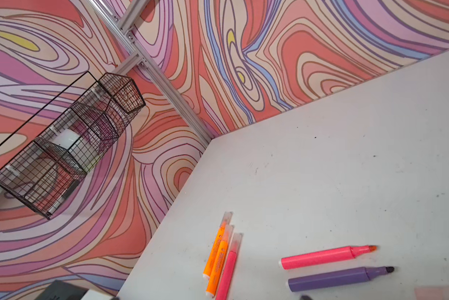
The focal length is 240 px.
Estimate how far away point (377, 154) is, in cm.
38.1
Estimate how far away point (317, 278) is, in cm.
30.5
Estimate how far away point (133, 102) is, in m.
0.70
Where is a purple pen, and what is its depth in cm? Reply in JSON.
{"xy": [358, 275], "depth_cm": 27.6}
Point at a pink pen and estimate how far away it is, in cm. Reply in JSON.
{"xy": [223, 290], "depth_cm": 39.4}
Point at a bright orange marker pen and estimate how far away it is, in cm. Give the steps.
Pixel: (218, 265)
Edge pixels: (209, 296), (230, 224)
Apparent size = sqrt((230 - 209)^2 + (296 - 224)^2) = 75 px
Physical size: about 13.2 cm
Depth = focal length * physical size / apparent size = 240 * 13.2 / 75 = 42.2 cm
